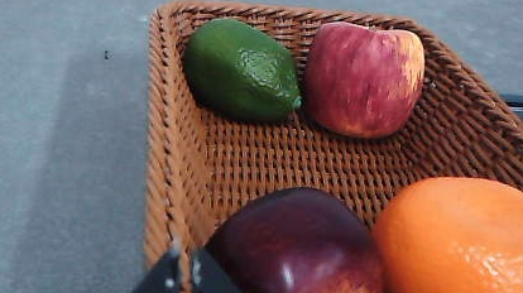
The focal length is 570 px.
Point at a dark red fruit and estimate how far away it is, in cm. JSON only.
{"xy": [301, 263], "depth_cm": 19.9}
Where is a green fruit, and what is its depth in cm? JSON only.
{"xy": [240, 71], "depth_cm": 35.0}
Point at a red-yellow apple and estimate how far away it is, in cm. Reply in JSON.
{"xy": [364, 77], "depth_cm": 33.2}
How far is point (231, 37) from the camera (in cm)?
36.0
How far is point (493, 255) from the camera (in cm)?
20.7
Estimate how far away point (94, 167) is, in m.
0.341
